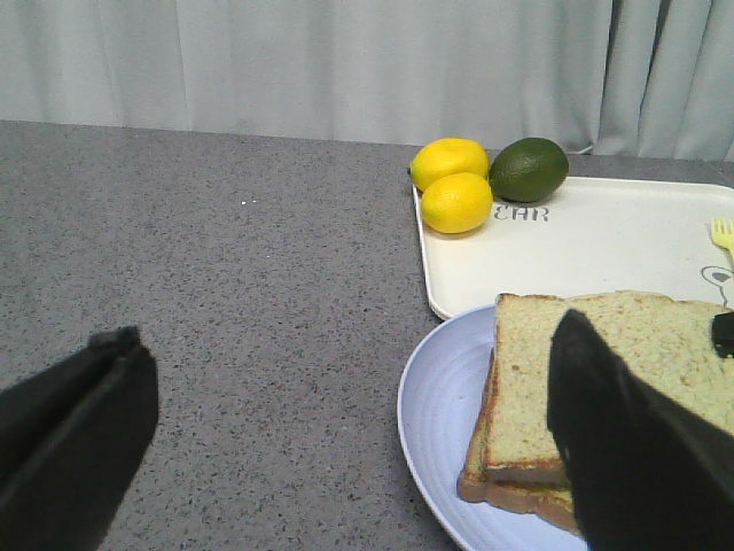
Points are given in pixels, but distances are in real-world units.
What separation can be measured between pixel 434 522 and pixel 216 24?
0.573 meters

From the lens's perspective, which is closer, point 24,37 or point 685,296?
point 685,296

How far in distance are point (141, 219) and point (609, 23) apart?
1.823 feet

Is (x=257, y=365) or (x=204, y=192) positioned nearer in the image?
(x=257, y=365)

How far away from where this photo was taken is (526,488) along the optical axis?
299 mm

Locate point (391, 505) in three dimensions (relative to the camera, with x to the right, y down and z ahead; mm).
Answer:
(13, 140, 310)

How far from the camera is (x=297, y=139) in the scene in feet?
2.405

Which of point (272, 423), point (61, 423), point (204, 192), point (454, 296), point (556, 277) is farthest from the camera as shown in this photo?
point (204, 192)

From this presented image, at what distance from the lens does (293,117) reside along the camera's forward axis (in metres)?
0.721

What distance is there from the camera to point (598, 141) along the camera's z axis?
2.427 ft

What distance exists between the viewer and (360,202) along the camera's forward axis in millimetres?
599

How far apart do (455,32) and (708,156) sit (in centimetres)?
38.0

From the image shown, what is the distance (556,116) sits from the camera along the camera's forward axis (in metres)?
0.726

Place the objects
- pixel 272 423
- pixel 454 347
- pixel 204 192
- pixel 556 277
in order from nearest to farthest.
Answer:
pixel 272 423 → pixel 454 347 → pixel 556 277 → pixel 204 192

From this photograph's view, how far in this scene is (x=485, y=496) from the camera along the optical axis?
0.304 m

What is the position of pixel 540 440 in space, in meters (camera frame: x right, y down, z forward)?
(0.096, 0.105, 0.313)

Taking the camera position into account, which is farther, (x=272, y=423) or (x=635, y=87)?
(x=635, y=87)

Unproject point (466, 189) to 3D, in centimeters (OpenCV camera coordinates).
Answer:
(9.2, -5.6, 52.8)

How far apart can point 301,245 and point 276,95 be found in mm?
265

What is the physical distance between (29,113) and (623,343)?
2.402 feet

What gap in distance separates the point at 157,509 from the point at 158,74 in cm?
53.8

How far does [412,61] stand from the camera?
2.249 feet

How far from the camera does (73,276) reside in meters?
0.466
